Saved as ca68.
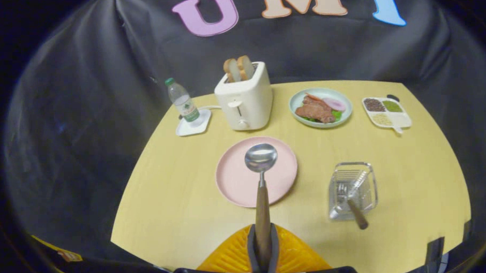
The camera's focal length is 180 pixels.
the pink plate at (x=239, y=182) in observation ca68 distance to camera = 17 inches
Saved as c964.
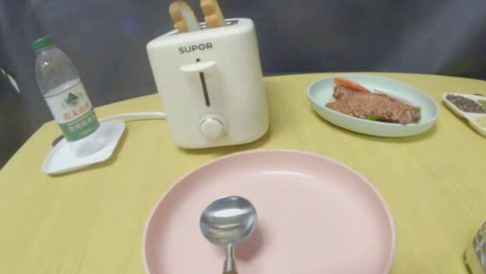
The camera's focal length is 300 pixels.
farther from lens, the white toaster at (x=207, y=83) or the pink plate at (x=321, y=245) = the white toaster
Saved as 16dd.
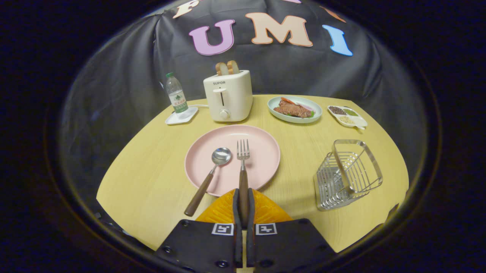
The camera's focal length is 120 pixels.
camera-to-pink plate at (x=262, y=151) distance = 11 inches
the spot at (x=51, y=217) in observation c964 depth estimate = 13 inches
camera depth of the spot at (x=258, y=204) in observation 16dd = 4 inches
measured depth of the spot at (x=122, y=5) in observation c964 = 25 inches
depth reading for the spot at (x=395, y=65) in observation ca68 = 20 inches
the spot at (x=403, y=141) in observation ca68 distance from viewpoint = 14 inches
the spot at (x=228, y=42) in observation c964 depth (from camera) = 13 inches
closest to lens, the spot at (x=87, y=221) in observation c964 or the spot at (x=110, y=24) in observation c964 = the spot at (x=87, y=221) in observation c964
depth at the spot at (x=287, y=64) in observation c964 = 29 inches
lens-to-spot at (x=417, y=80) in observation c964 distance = 25 inches
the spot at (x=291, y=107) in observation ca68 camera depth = 22 inches
